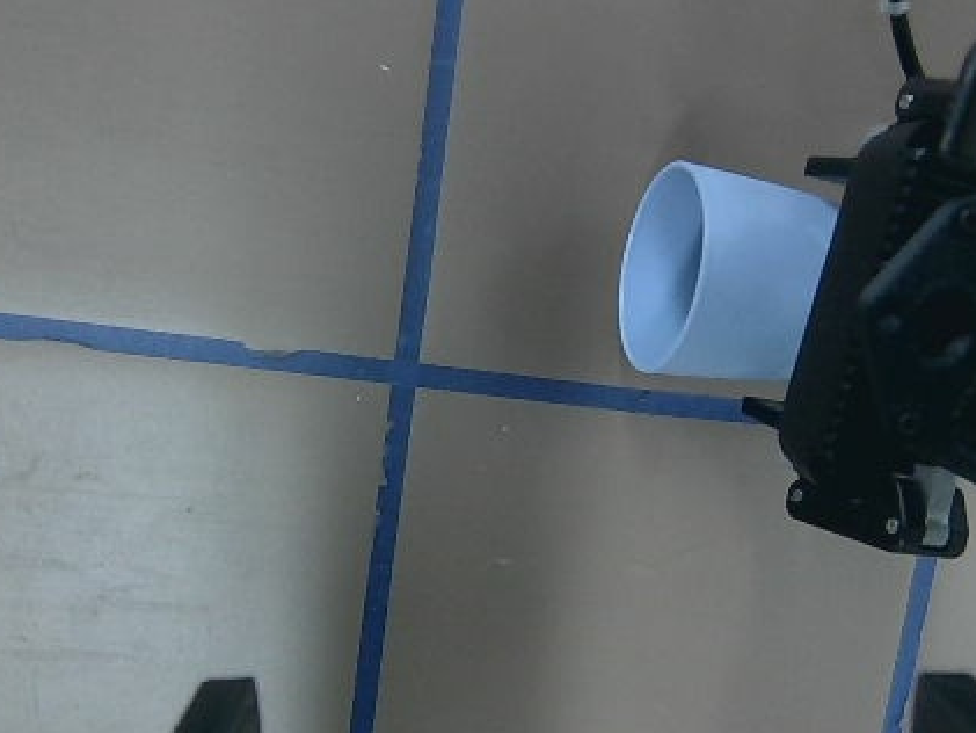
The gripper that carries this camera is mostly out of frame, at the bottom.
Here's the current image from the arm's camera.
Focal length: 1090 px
the move, not forward, that aims the claw at the cup in centimeters? Move 5.5 cm right and 5.1 cm up to align with the cup.
How far is the cup in front of your fingers, counting only the gripper's forward direction in centimeters? I'd say 22.3 cm.
